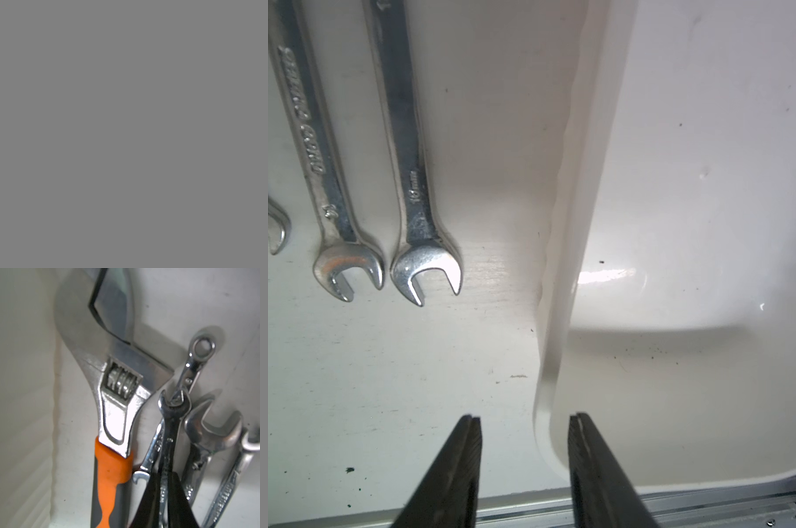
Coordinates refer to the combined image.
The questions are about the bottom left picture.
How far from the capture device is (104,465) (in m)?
0.089

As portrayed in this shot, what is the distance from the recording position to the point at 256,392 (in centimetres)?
6.0

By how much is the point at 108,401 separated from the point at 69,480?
0.080m

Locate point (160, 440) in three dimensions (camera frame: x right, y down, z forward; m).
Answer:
(0.018, 0.022, 0.082)

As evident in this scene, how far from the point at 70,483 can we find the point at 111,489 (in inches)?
1.75

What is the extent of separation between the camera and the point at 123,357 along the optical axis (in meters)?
0.065

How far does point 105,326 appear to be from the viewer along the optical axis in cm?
6.7

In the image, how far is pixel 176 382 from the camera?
7.0cm

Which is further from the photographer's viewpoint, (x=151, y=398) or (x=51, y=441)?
(x=51, y=441)

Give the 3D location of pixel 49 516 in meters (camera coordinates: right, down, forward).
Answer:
(-0.068, 0.097, 0.146)

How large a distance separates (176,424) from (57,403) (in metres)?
0.070

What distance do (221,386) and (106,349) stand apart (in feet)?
0.184

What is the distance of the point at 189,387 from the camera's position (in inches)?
2.68

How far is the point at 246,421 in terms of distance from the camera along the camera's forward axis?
0.066 metres

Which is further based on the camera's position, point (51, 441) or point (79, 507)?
point (79, 507)

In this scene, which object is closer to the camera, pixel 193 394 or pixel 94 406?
pixel 193 394

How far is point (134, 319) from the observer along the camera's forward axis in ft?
0.217
